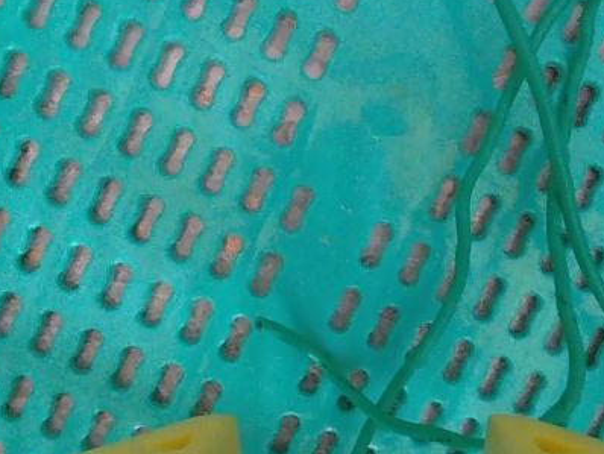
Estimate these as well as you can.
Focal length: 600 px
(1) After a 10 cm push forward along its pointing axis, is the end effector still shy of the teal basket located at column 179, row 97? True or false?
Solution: False.
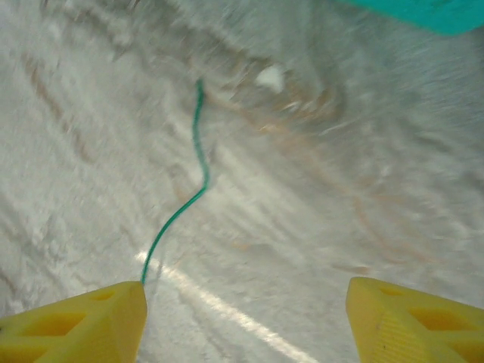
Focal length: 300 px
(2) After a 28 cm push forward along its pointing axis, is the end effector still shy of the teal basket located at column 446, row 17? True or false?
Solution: False.
